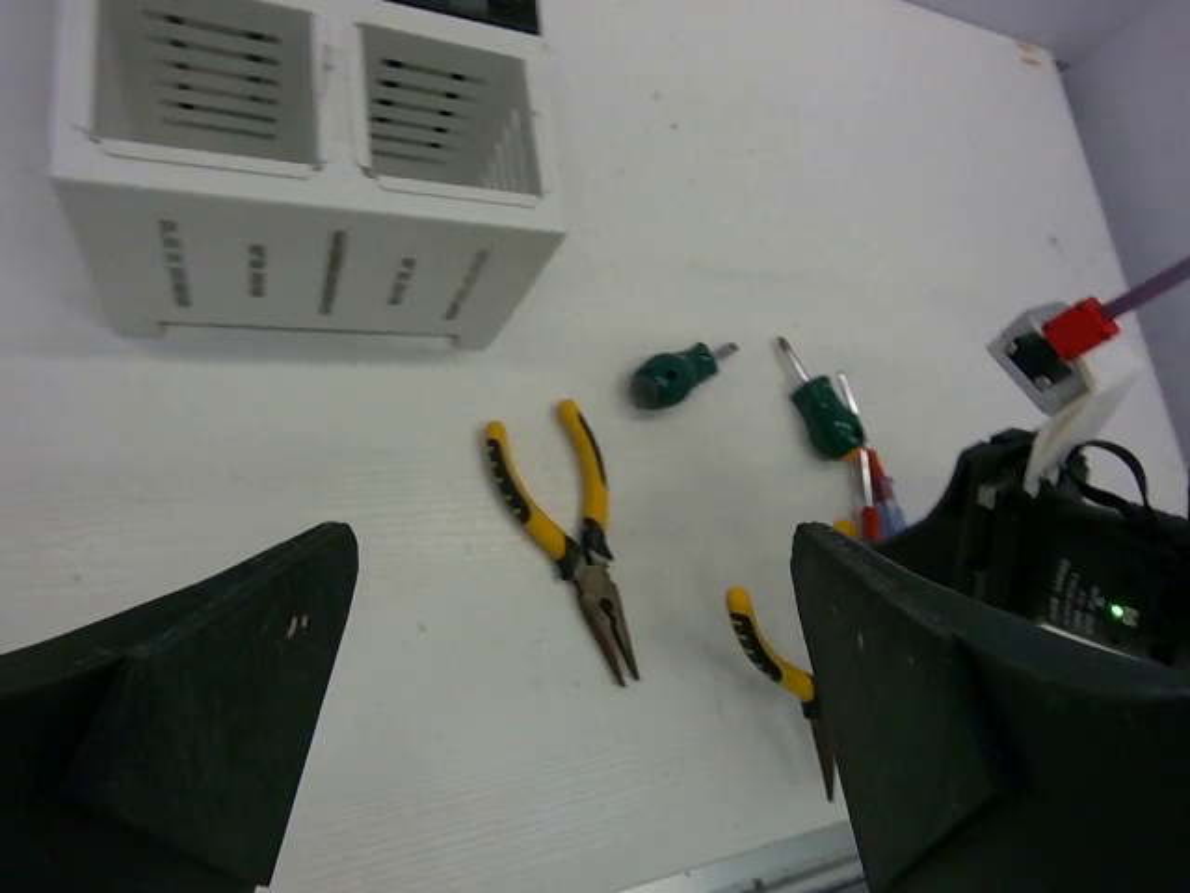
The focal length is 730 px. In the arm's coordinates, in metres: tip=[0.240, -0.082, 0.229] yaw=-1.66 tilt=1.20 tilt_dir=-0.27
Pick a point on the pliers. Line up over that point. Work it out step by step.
Pliers: pixel (584, 557)
Spot straight below the gripper: (386, 612)
Offset right in the picture ≈ 0.105 m
Offset up in the picture ≈ 0.032 m
Picture right, in the arm's axes = (cos(yaw), sin(yaw)) = (cos(-1.66), sin(-1.66)) = (-0.089, -0.996)
Picture up, in the arm's axes = (-sin(yaw), cos(yaw)) = (0.996, -0.089)
Move = offset right × picture right + offset up × picture up = 0.105 × (-0.089, -0.996) + 0.032 × (0.996, -0.089) = (0.023, -0.107) m
New position = tip + move = (0.240, -0.082) + (0.023, -0.107) = (0.263, -0.189) m
Length of the move = √(0.023² + (-0.107)²) = 0.109 m
Lined up already (within 0.02 m)? 0.109 ≥ 0.02, so no
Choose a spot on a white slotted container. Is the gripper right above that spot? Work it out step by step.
White slotted container: pixel (317, 166)
Spot straight below the gripper: (386, 612)
Offset right in the picture ≈ -0.057 m
Offset up in the picture ≈ 0.154 m
Picture right, in the arm's axes = (cos(yaw), sin(yaw)) = (cos(-1.66), sin(-1.66)) = (-0.089, -0.996)
Picture up, in the arm's axes = (-sin(yaw), cos(yaw)) = (0.996, -0.089)
Move = offset right × picture right + offset up × picture up = -0.057 × (-0.089, -0.996) + 0.154 × (0.996, -0.089) = (0.158, 0.043) m
New position = tip + move = (0.240, -0.082) + (0.158, 0.043) = (0.398, -0.039) m
Length of the move = √(0.158² + 0.043²) = 0.164 m
Lined up (within 0.02 m)? 0.164 ≥ 0.02, so no
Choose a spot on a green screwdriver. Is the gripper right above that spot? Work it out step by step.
Green screwdriver: pixel (832, 426)
Spot straight below the gripper: (386, 612)
Offset right in the picture ≈ 0.276 m
Offset up in the picture ≈ 0.127 m
Picture right, in the arm's axes = (cos(yaw), sin(yaw)) = (cos(-1.66), sin(-1.66)) = (-0.089, -0.996)
Picture up, in the arm's axes = (-sin(yaw), cos(yaw)) = (0.996, -0.089)
Move = offset right × picture right + offset up × picture up = 0.276 × (-0.089, -0.996) + 0.127 × (0.996, -0.089) = (0.102, -0.286) m
New position = tip + move = (0.240, -0.082) + (0.102, -0.286) = (0.342, -0.368) m
Length of the move = √(0.102² + (-0.286)²) = 0.304 m
Lined up (within 0.02 m)? 0.304 ≥ 0.02, so no
